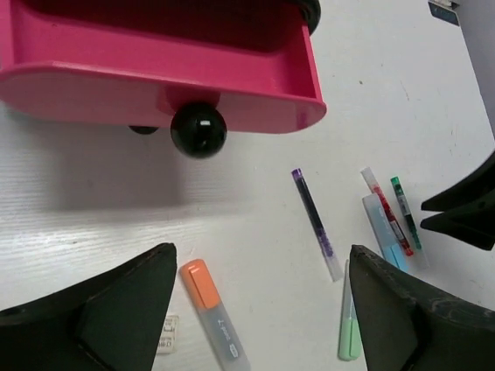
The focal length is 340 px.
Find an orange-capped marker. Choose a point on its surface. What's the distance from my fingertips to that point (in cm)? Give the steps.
Where the fingertips would meet: pixel (260, 252), depth ≈ 14.9 cm
Orange-capped marker: pixel (195, 275), depth ≈ 31.3 cm
Ahead = object depth - fingertip depth = 31.3 - 14.9 = 16.4 cm
Right of the fingertips ≈ -6.5 cm
Down from the fingertips ≈ 4.0 cm
Straight-line distance = √(ahead² + right² + down²) = √(16.4² + (-6.5)² + 4.0²) = 18.1 cm
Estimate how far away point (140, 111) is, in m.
0.185
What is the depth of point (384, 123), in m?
0.531
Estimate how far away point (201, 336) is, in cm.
31.8
